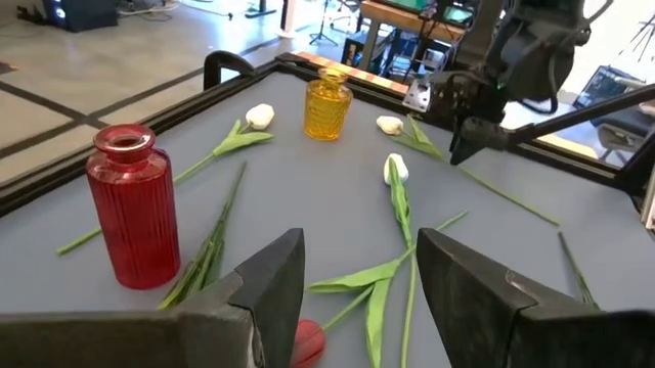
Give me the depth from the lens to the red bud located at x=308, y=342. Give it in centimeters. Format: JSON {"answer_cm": 24.7}
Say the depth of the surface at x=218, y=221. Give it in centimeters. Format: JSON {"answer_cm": 34.4}
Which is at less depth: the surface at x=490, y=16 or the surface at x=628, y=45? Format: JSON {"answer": "surface at x=490, y=16"}
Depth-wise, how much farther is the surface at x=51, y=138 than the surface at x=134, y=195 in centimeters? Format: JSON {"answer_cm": 145.0}
